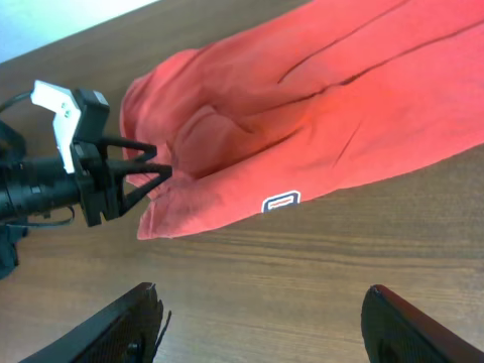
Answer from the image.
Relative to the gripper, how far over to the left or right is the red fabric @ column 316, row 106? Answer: 6.2 centimeters to the right.
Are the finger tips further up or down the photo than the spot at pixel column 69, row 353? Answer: In the photo, the finger tips appear further up.
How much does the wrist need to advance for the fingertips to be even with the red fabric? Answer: Still 30.7 centimeters.
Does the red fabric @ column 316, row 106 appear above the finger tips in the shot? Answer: Yes.
